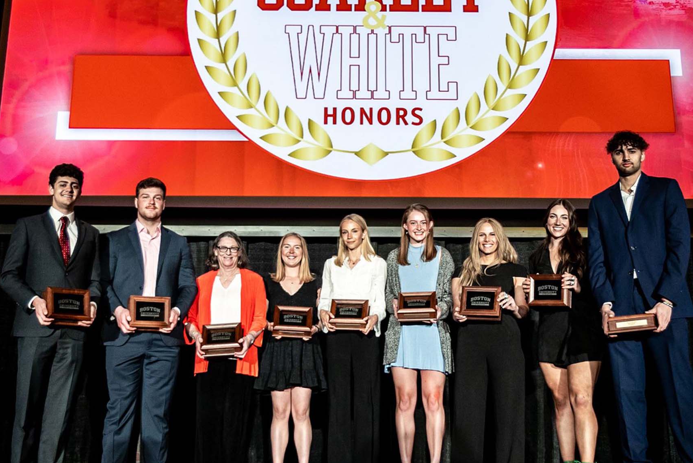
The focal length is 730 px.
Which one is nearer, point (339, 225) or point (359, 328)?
point (359, 328)

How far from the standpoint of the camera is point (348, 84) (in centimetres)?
496

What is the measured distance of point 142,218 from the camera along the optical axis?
4144 mm

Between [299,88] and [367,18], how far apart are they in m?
0.69

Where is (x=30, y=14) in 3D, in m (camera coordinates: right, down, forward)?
(-2.17, -1.49, 5.05)

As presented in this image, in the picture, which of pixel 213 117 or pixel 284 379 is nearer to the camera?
pixel 284 379

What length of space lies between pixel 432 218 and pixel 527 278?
883 mm

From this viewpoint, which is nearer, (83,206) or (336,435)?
(336,435)

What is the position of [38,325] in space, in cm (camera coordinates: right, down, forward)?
(-163, 50, 387)

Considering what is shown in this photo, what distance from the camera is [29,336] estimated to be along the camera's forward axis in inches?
152

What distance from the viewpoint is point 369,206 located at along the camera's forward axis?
189 inches

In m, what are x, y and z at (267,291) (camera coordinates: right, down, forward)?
(-0.46, 0.35, 4.29)

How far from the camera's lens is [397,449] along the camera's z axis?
494 centimetres

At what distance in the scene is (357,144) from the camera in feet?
16.0

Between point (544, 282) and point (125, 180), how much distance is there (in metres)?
2.74

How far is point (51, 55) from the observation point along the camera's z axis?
4.97 metres

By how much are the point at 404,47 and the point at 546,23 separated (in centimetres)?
100

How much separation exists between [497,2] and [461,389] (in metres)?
2.74

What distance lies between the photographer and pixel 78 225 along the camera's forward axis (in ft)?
13.5

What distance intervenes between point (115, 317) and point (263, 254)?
53.8 inches

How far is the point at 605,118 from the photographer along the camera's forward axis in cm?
486
